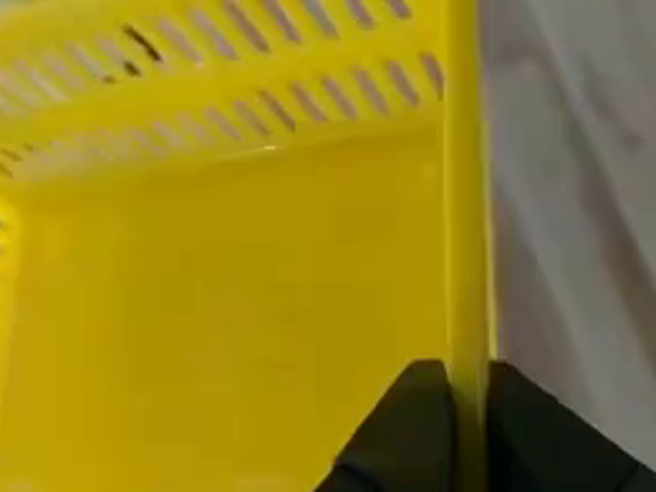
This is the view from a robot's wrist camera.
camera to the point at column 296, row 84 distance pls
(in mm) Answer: 177 millimeters
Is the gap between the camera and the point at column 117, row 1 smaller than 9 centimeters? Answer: nope
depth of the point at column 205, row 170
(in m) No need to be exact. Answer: 0.20 meters
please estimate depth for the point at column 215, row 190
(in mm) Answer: 201 millimeters
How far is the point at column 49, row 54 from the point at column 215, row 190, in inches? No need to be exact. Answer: 2 inches
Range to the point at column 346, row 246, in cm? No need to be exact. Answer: 18 centimeters
